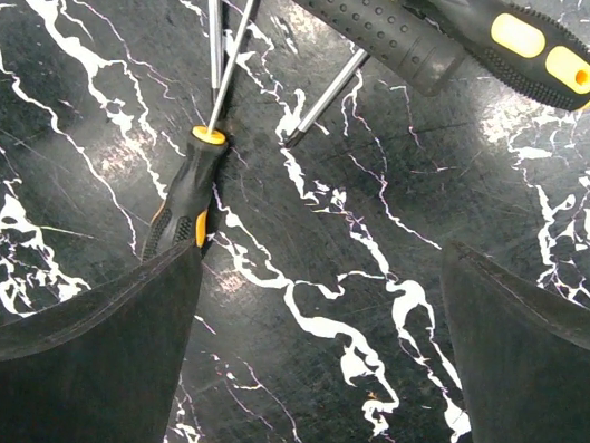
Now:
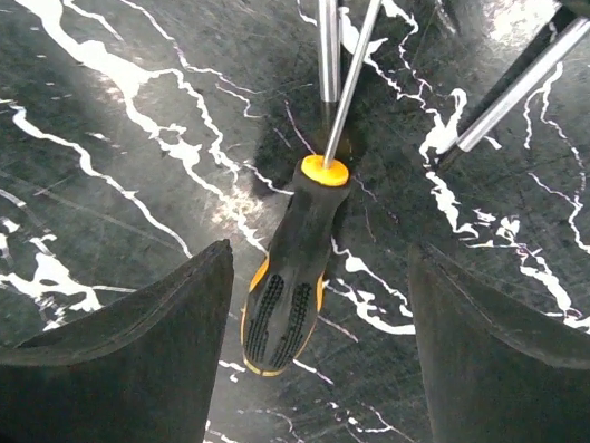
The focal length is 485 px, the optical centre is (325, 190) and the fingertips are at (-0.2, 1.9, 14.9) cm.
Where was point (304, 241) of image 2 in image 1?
[189, 183]
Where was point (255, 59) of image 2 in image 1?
[174, 58]
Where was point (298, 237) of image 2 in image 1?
[185, 179]
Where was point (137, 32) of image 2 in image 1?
[102, 34]
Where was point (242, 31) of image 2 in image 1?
[167, 39]
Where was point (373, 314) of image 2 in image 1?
[246, 266]
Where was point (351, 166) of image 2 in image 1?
[231, 139]
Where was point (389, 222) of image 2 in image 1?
[257, 186]
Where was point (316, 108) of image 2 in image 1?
[209, 95]
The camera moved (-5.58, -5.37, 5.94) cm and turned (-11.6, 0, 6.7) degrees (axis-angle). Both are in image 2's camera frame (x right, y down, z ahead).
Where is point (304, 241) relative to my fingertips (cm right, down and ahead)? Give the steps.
Same point in image 1: (189, 183)
Lens distortion: small
Corrected for the turn = (189, 183) rotated by (11.6, 0, -6.7) degrees = (181, 100)
Disparity in y = 100 - 241 = -141 px
Pixels from centre = 100 - 190 = -90 px
Depth = (focal length * move down - pixels from centre * move ahead) / disparity = (485 * (-5.37) - (-90) * 5.94) / (-141) = (-2604.45 - (-534.6)) / (-141) = -2069.85 / (-141) = 14.7 cm
Right of the camera = (x - centre x) * depth / focal length = (304 - 325) * 14.7 / 485 = -0.6 cm
Down from the camera = (y - centre y) * depth / focal length = (241 - 190) * 14.7 / 485 = 1.5 cm
Offset = (right, down, depth) - fingertips = (-0.6, 1.5, 14.7) - (-0.2, 1.9, 14.9) = (-0.4, -0.4, -0.2) cm
Between the fingers? yes
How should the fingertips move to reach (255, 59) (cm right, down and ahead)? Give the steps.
Same point in image 1: (174, 58)
Lens distortion: small
Corrected for the turn = (174, 58) rotated by (11.6, 0, -6.7) degrees = (141, -34)
Disparity in x = 141 - 255 = -114 px
Pixels from centre = 141 - 325 = -184 px
Depth = (focal length * move right - pixels from centre * move ahead) / disparity = (485 * (-5.58) - (-184) * 5.94) / (-114) = (-2706.3 - (-1092.96)) / (-114) = -1613.34 / (-114) = 14.2 cm
Right of the camera = (x - centre x) * depth / focal length = (255 - 325) * 14.2 / 485 = -2.0 cm
Down from the camera = (y - centre y) * depth / focal length = (59 - 190) * 14.2 / 485 = -3.8 cm
Offset = (right, down, depth) - fingertips = (-2.0, -3.8, 14.2) - (-0.2, 1.9, 14.9) = (-1.8, -5.7, -0.7) cm
Between the fingers? no
